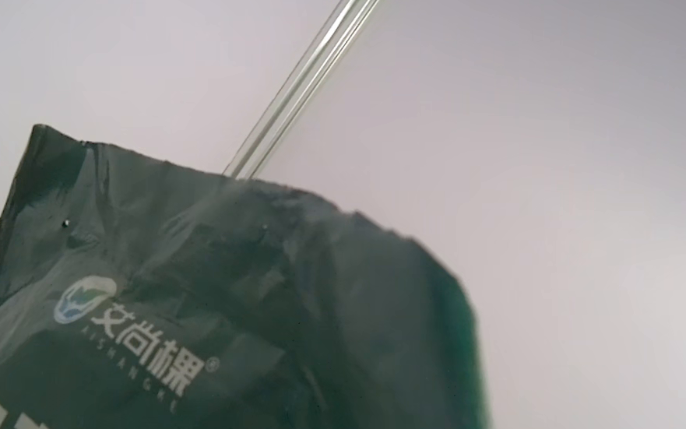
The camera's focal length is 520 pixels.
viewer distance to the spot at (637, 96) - 64.3 cm
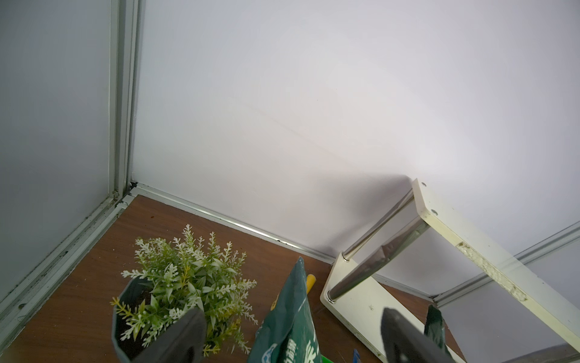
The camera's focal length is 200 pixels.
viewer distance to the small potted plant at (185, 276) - 22.3 cm
